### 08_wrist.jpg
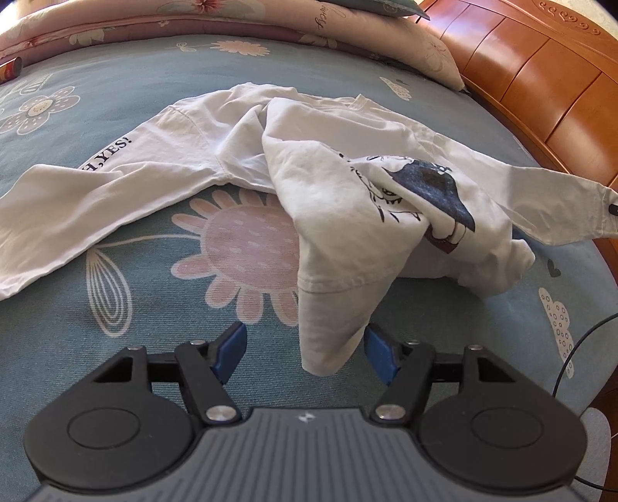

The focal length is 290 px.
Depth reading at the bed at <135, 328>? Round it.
16 centimeters
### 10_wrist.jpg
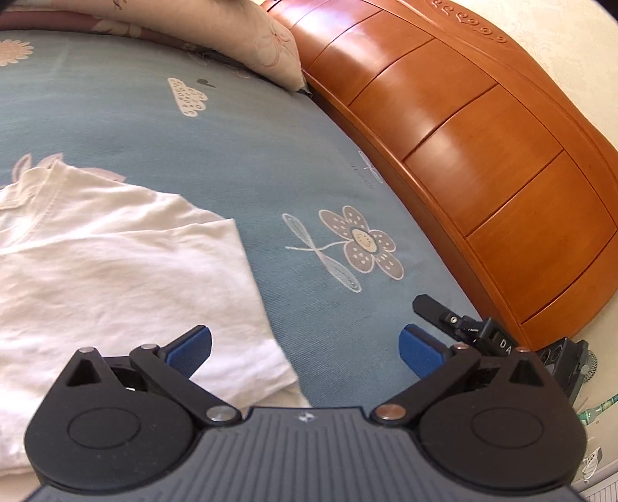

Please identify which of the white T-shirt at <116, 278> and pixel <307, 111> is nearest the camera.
the white T-shirt at <116, 278>
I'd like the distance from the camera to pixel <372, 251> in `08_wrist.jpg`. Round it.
14 centimeters
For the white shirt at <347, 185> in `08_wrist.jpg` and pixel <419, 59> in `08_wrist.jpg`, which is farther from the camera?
pixel <419, 59> in `08_wrist.jpg`
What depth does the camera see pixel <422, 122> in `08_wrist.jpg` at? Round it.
49 centimeters
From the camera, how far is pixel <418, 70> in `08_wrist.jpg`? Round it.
78 centimeters
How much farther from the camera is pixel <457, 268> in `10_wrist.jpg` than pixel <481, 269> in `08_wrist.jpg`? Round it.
43 centimeters
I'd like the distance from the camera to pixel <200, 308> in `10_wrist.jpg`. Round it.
19 centimeters
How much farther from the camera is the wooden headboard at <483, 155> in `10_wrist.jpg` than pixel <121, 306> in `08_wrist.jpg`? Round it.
41 centimeters
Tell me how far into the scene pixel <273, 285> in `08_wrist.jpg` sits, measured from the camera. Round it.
21 centimeters
